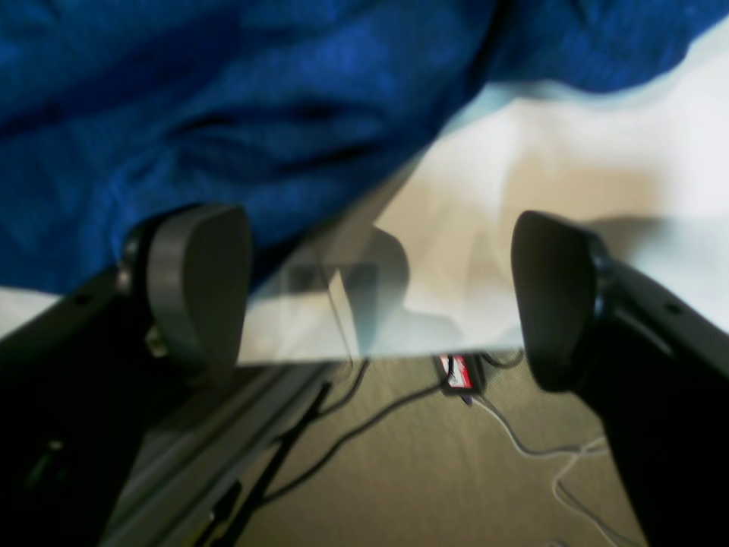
[request] i need the depth for the point at (x=686, y=210)
Use centimetres.
[reply] 12.0 cm.
[request] From this vantage point, how far off is the point at (x=478, y=197) in centimetres?
[reply] 14.3 cm.
[request] Tell me which of the point at (x=492, y=320) and the point at (x=58, y=286) sits nearer to the lens.
[reply] The point at (x=492, y=320).
[request] So how far away from us is the point at (x=411, y=21) in this picture in centimetres?
[reply] 12.9 cm.
[request] Where along the depth axis is the point at (x=607, y=491), counting from the camera in centimetres?
[reply] 94.4 cm.
[request] Give me the range from the camera to the point at (x=421, y=67). Use centimetres.
[reply] 13.1 cm.
